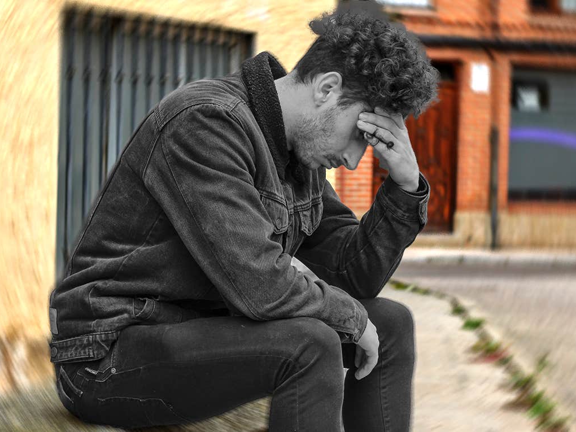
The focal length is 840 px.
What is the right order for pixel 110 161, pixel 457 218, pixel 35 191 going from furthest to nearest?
1. pixel 457 218
2. pixel 110 161
3. pixel 35 191

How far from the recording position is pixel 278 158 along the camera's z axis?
243cm

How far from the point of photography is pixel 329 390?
6.99 ft

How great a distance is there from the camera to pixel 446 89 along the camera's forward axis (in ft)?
49.1

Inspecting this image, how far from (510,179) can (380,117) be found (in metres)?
13.6

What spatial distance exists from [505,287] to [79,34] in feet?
19.4

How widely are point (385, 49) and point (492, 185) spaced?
42.8ft

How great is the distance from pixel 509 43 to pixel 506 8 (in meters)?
0.81

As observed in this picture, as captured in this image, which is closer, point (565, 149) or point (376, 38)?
point (376, 38)

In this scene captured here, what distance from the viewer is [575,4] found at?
53.1ft

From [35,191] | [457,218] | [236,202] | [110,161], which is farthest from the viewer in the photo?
[457,218]

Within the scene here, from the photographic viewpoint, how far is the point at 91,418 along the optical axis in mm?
2393

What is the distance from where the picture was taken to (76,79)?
4.34 metres

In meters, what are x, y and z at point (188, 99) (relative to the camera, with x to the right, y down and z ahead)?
(-0.26, -0.31, 2.21)

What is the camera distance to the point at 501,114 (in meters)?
15.0

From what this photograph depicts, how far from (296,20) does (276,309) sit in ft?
10.2

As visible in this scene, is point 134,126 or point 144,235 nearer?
point 144,235

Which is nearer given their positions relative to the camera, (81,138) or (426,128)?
(81,138)

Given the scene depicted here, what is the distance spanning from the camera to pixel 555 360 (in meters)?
5.25

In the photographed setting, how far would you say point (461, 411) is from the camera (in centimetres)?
391

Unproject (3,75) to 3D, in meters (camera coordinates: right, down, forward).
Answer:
(-1.24, -0.61, 3.66)

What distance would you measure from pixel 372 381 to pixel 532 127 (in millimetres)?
14045

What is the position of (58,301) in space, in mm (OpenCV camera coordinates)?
(-637, 238, 2332)
